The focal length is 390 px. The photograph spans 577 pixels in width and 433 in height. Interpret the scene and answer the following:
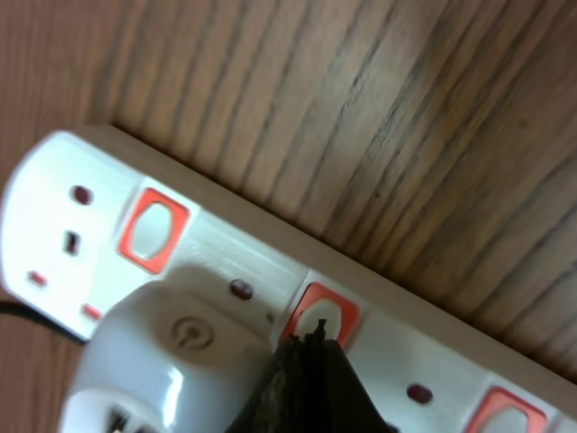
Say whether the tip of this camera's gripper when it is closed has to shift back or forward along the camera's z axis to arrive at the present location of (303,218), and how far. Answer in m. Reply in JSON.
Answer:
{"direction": "forward", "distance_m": 0.027}

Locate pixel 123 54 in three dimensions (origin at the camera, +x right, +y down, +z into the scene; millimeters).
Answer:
(-52, -51, 126)

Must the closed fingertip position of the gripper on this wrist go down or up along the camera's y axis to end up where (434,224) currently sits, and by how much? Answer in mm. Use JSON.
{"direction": "up", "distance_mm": 32}

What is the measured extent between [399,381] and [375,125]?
0.07m

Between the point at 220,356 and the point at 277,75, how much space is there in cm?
7.6

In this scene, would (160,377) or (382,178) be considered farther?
(382,178)

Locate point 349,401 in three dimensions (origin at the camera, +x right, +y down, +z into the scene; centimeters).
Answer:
(1.0, 3.0, 6.2)

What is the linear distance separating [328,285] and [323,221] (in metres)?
0.02

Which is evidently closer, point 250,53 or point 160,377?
point 160,377

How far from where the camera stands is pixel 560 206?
9.6 cm

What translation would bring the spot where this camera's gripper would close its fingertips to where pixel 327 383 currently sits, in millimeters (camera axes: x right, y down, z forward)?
(0, -5, -26)

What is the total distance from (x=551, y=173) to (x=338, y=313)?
0.07m

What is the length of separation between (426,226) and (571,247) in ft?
0.12

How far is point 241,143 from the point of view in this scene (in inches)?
4.78

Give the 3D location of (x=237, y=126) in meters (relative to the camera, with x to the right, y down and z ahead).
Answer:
(-0.015, -0.027, 0.120)

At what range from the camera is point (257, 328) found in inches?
4.34

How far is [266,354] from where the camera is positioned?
9.5cm

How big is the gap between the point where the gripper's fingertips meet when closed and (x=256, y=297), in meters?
0.02

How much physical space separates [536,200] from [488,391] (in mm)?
51

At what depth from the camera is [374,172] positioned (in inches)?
4.33

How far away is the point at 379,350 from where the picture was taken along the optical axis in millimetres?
102

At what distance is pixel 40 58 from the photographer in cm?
13.7

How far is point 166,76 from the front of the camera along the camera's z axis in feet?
0.40

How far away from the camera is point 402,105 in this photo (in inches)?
4.00
